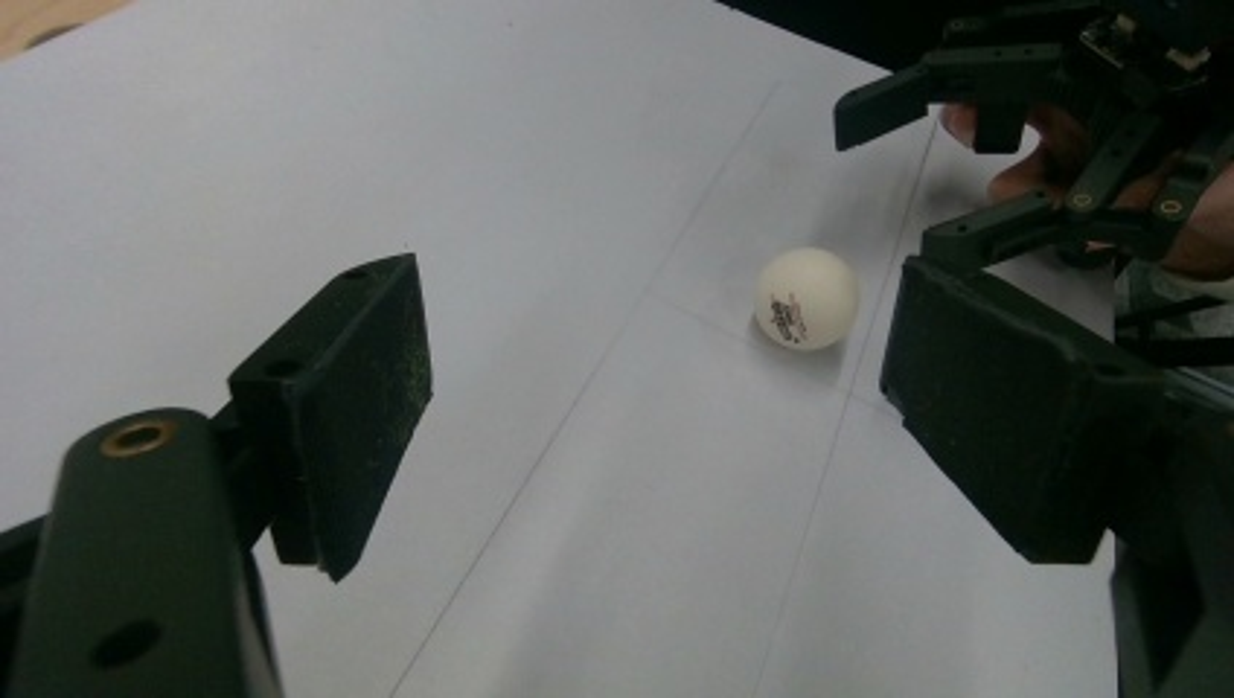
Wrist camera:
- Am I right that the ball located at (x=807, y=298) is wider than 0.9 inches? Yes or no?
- yes
